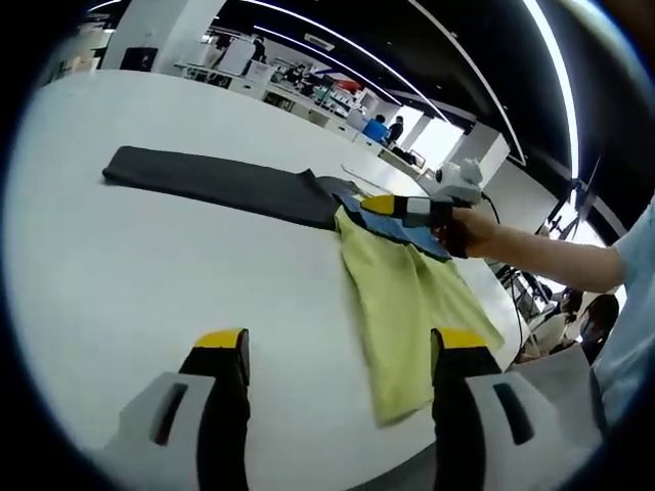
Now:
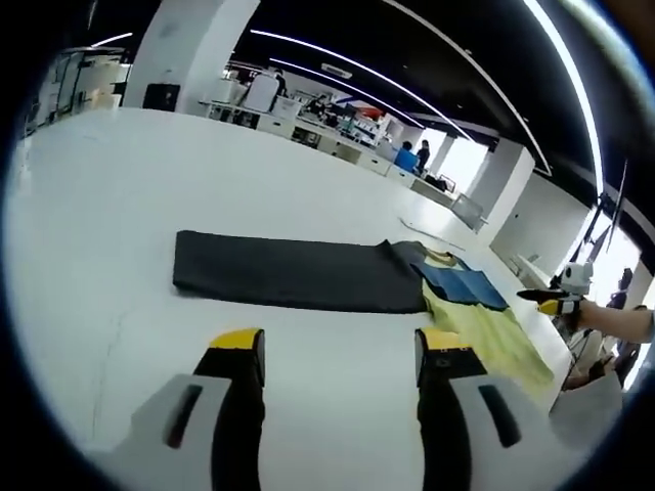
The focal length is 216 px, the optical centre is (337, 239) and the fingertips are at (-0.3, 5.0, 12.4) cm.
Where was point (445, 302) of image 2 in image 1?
[361, 228]
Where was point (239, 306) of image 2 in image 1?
[153, 194]
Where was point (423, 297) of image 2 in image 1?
[333, 216]
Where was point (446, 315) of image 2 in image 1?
[352, 233]
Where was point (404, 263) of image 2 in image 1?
[326, 192]
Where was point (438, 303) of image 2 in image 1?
[349, 224]
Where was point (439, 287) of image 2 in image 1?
[356, 213]
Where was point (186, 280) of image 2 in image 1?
[113, 171]
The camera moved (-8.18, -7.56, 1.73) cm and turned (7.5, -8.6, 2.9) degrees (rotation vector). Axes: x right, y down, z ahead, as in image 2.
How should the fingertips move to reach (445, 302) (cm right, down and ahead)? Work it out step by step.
In image 1: (361, 228)
Lens distortion: too large to triangulate
Depth ~ 30.7 cm
Right of the camera ~ 17.4 cm
Down from the camera ~ 10.1 cm
Offset = (right, down, depth) - fingertips = (17.4, 10.1, 30.7) - (-0.3, 5.0, 12.4) = (17.7, 5.1, 18.3) cm
Between the fingers? no
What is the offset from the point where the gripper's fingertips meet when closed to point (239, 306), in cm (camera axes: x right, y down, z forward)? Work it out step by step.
In image 1: (153, 194)
Lens distortion: too large to triangulate
Depth ~ 17.0 cm
Right of the camera ~ -8.6 cm
Down from the camera ~ 5.9 cm
Offset = (right, down, depth) - fingertips = (-8.6, 5.9, 17.0) - (-0.3, 5.0, 12.4) = (-8.3, 0.9, 4.6) cm
Between the fingers? no
